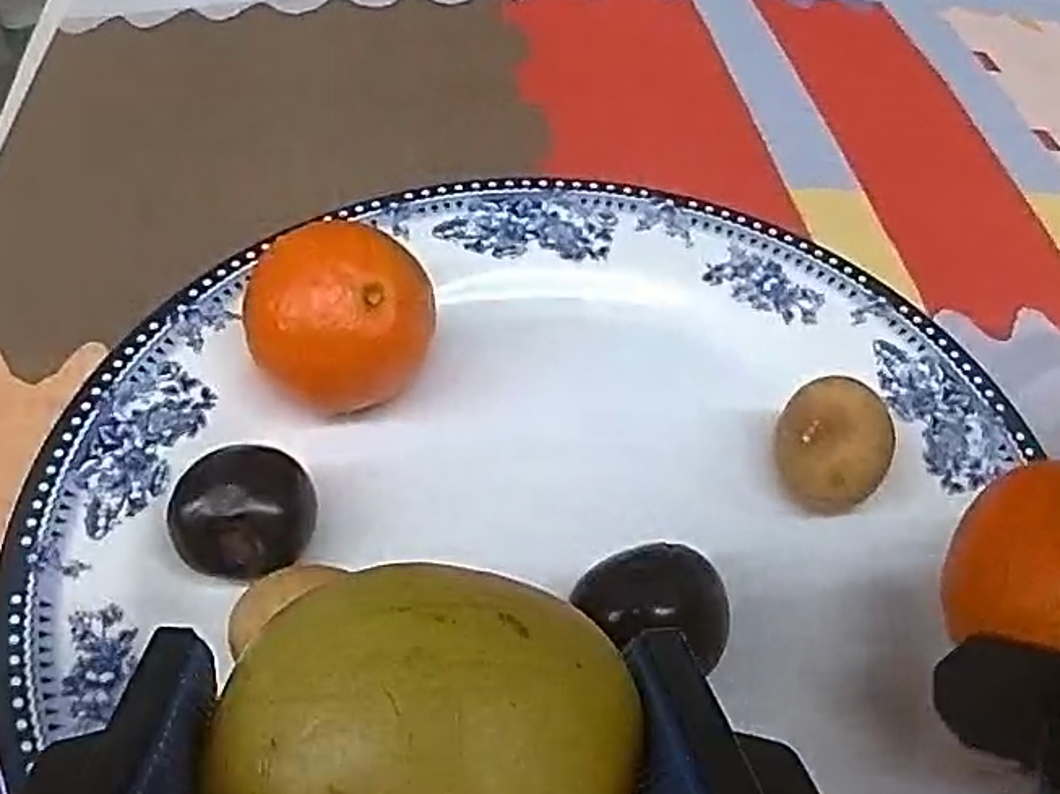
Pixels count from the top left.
> The small orange seen at (341,301) stays put; if you carried the blue-rimmed white plate seen at (620,338) there, would you move it right or left across the image?
Options: left | right
left
> Is the small orange seen at (341,301) too wide to go between the gripper's fingers at their full opening of 10 centimetres?
Options: No | Yes
No
